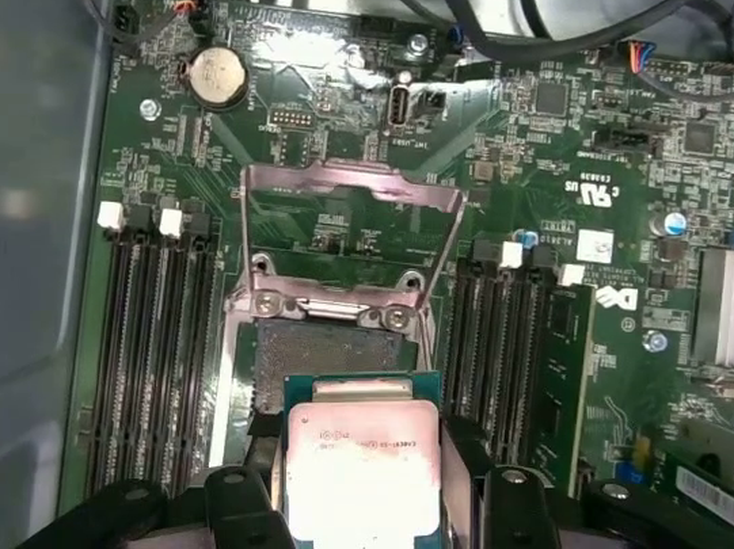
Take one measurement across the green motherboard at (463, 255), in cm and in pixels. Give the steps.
Physical size: about 22.8 cm
Endpoints: (88, 255), (702, 255)
Size in the image = 702 - 88 = 614 px
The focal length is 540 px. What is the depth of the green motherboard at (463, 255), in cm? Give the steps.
Depth = focal length * physical size / size in the image = 540 * 22.8 / 614 = 20.1 cm
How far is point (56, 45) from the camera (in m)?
0.161
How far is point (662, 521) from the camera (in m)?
0.096
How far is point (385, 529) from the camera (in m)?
0.150
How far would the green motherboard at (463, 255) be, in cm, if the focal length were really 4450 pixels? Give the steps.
Depth = focal length * physical size / size in the image = 4450 * 22.8 / 614 = 165.2 cm
